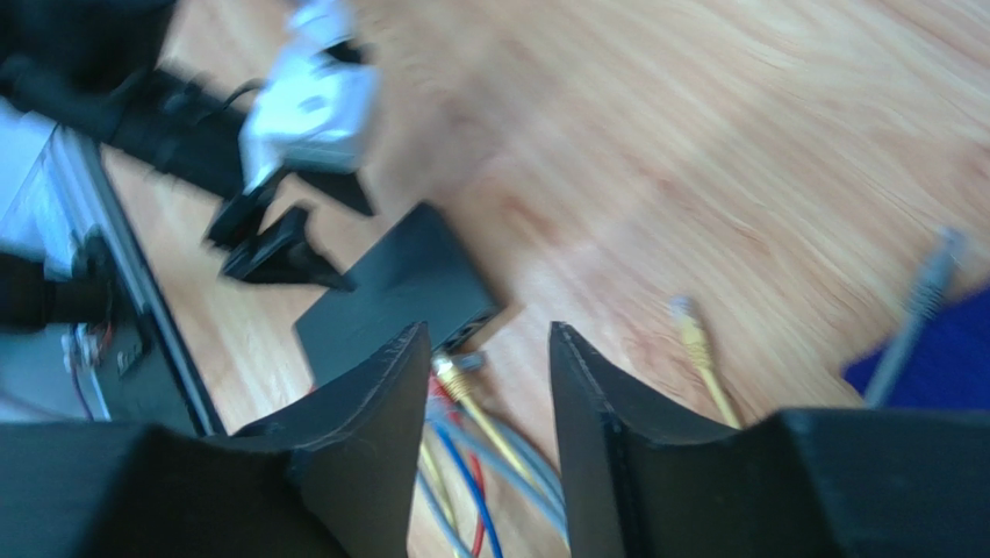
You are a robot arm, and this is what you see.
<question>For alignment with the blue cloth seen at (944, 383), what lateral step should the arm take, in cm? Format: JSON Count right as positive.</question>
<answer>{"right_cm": 21.7}</answer>
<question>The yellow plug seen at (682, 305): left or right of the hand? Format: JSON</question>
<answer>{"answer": "right"}</answer>
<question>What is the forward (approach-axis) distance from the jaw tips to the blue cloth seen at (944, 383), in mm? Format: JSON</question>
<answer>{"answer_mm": 30}</answer>
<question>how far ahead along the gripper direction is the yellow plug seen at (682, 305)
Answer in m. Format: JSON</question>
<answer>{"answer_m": 0.096}</answer>
